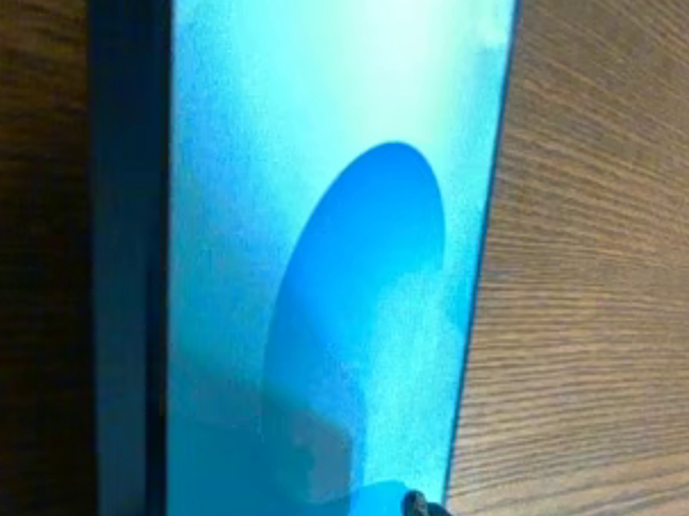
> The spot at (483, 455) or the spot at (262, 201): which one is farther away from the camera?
the spot at (483, 455)
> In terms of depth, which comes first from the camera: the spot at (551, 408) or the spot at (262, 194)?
the spot at (262, 194)
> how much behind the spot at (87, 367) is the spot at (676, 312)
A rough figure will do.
123 millimeters
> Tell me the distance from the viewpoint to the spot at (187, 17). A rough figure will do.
67 millimeters
